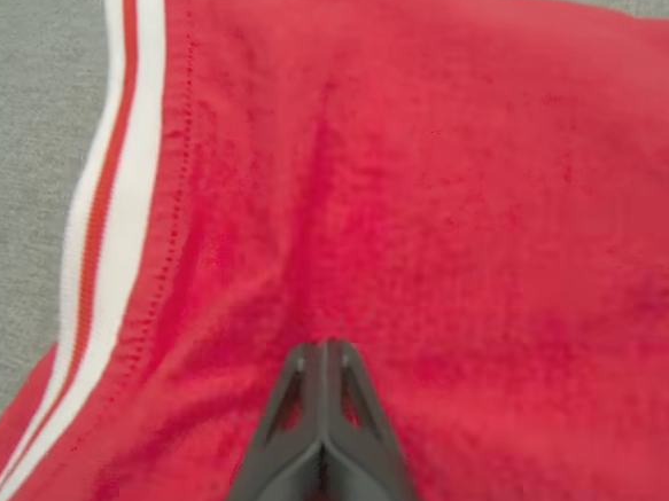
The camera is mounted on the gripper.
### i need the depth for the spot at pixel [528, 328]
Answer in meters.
Depth: 0.114 m.

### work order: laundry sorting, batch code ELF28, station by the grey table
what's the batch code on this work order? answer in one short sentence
The batch code is ELF28.

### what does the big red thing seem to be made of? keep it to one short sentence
It seems to be made of soft fabric.

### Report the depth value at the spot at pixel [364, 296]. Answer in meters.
Looks like 0.120 m.

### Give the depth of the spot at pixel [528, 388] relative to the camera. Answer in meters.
The camera is 0.110 m from the spot at pixel [528, 388].

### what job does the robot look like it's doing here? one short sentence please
It looks like it's handling a piece of clothing or cloth, maybe to fold or move it.

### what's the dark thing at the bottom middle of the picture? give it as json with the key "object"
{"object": "gripper"}

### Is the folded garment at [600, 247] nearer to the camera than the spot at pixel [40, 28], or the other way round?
The folded garment at [600, 247] is the nearer one.

